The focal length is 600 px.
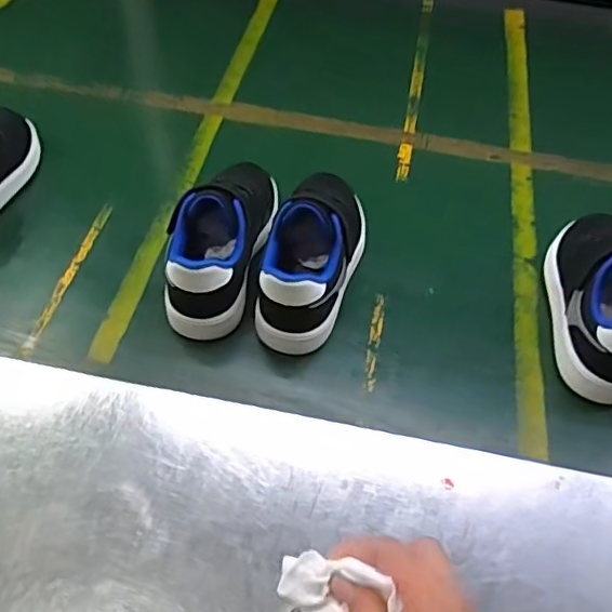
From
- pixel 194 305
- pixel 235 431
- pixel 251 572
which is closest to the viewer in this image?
pixel 251 572

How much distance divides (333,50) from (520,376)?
493 mm

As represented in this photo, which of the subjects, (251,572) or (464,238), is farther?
(464,238)

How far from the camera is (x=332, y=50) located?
774 mm

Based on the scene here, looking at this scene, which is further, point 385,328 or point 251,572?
point 385,328

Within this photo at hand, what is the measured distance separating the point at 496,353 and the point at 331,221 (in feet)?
0.60

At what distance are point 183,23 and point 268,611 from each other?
876 millimetres

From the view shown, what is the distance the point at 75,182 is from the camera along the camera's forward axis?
0.61m

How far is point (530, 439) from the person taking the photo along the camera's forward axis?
46.7 centimetres

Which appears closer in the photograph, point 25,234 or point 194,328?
point 194,328

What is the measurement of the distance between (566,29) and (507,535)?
72.7 cm

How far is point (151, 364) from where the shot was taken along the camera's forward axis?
49.8cm

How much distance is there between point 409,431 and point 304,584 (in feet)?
0.59

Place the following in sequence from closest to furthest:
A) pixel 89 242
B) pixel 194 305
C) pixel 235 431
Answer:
pixel 235 431
pixel 194 305
pixel 89 242

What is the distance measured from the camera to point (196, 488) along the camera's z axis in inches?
15.94

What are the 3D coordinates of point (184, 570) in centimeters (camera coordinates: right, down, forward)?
(-7.6, 16.4, 37.6)

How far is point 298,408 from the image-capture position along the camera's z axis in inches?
18.73

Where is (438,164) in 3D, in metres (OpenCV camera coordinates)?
(0.143, -0.153, 0.654)

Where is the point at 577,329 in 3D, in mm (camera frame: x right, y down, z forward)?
(219, 19, 486)

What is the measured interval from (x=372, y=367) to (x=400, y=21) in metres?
0.55

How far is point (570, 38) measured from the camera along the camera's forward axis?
82.5 centimetres

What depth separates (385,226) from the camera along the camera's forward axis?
591mm

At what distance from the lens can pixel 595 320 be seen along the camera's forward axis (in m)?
0.47
